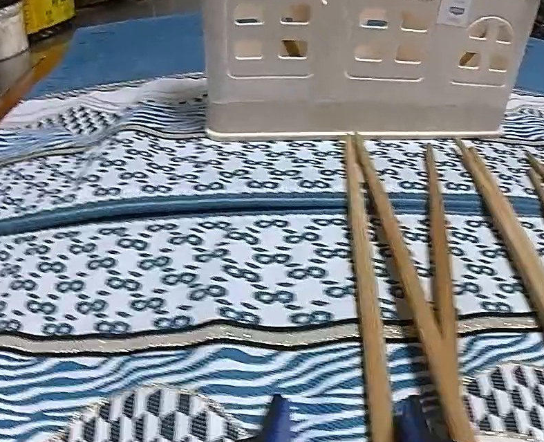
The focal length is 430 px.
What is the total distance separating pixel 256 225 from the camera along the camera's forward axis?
0.19 metres

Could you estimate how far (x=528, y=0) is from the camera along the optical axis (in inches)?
7.50

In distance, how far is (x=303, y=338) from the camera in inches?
5.58

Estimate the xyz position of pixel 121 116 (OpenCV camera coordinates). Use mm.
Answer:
(-101, -72, 268)

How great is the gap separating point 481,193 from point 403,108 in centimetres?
6.8

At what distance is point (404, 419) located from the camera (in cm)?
10.3

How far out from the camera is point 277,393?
126 millimetres

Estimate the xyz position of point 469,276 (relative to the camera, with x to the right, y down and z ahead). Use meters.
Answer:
(0.081, 0.021, 0.162)

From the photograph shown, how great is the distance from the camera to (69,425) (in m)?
0.12

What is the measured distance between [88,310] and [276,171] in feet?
0.36

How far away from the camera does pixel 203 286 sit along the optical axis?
160 millimetres

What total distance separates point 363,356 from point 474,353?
0.136ft

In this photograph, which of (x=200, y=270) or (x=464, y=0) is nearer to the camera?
(x=200, y=270)

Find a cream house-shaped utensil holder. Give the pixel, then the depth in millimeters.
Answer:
[363,26], 199 millimeters

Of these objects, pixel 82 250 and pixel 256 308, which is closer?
pixel 256 308

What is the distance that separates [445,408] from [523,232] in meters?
0.11

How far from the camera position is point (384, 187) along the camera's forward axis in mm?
200
